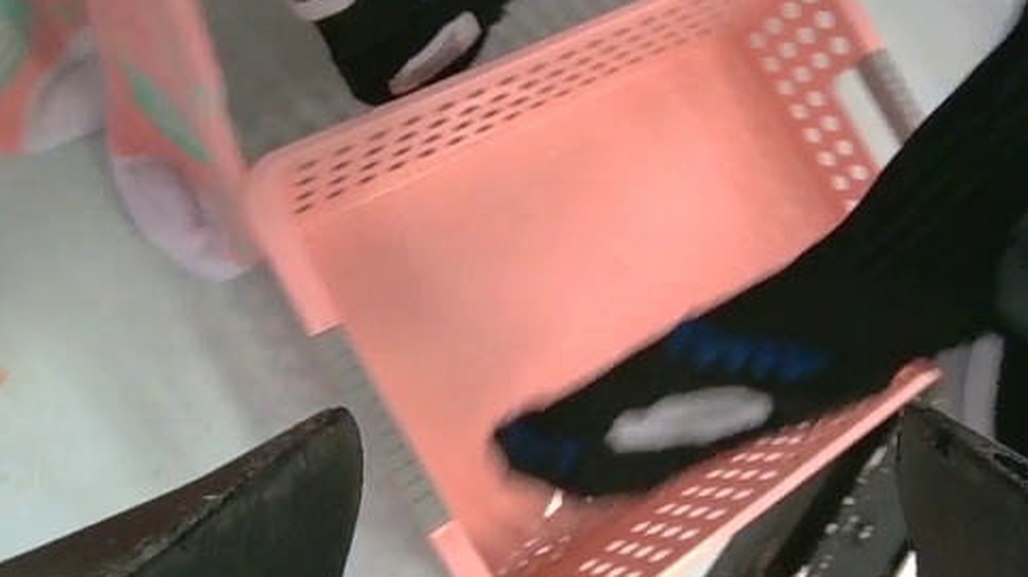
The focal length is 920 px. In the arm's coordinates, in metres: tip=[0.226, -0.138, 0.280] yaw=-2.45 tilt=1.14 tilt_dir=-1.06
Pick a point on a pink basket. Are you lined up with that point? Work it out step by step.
Pink basket: pixel (501, 225)
Going straight down, the gripper lands at: (559, 447)
Gap right in the picture ≈ 0.040 m, after correcting for the viewing angle (in raw pixels, the point is left of the landing spot)
Gap up in the picture ≈ 0.125 m
Picture right, in the arm's axes = (cos(yaw), sin(yaw)) = (cos(-2.45), sin(-2.45)) = (-0.770, -0.638)
Picture up, in the arm's axes = (-sin(yaw), cos(yaw)) = (0.638, -0.770)
Move = gap right × picture right + gap up × picture up = 0.040 × (-0.770, -0.638) + 0.125 × (0.638, -0.770) = (0.049, -0.122) m
New position = tip + move = (0.226, -0.138) + (0.049, -0.122) = (0.275, -0.260) m
Length of the move = √(0.049² + (-0.122)²) = 0.131 m
Lined up (within 0.02 m)? 0.131 ≥ 0.02, so no
